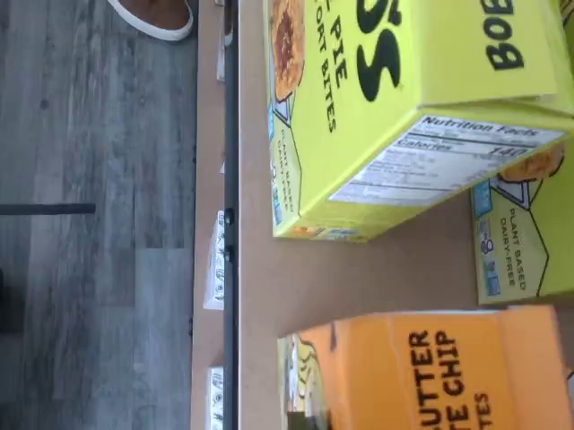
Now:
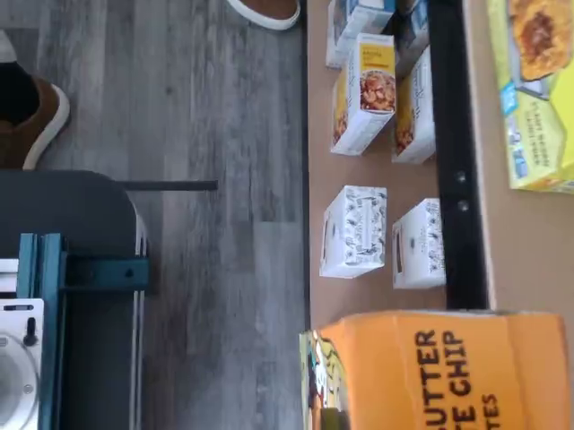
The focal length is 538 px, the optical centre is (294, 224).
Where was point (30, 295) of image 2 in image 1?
out of view
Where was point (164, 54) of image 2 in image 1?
[40, 64]
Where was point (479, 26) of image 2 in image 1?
[251, 33]
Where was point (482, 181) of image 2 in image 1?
[240, 227]
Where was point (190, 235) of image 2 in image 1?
[61, 264]
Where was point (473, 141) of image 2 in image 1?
[237, 176]
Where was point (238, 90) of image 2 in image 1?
[123, 105]
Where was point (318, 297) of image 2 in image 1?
[201, 333]
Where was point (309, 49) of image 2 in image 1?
[200, 63]
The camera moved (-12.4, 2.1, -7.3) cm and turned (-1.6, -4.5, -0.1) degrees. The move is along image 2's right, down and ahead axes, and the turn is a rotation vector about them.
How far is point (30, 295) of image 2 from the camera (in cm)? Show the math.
Same point in image 1: out of view, so can't triangulate
Depth by eye ≈ 59.8 cm
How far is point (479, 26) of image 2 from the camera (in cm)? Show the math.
Same point in image 1: (251, 33)
Lens distortion: small
Without the rotation = (251, 33) rotated by (1.6, 4.5, 0.1) degrees = (293, 17)
Disparity in x = 293 − 479 = -186 px
Pixels from centre = 293 − 294 = -1 px
Depth = (focal length × move right − pixels from centre × move ahead) ÷ disparity = (538 × (-12.4) − (-1) × (-7.3)) ÷ (-186) = (-6671.2 − 7.3) ÷ (-186) = -6678.5 ÷ (-186) = 35.9 cm
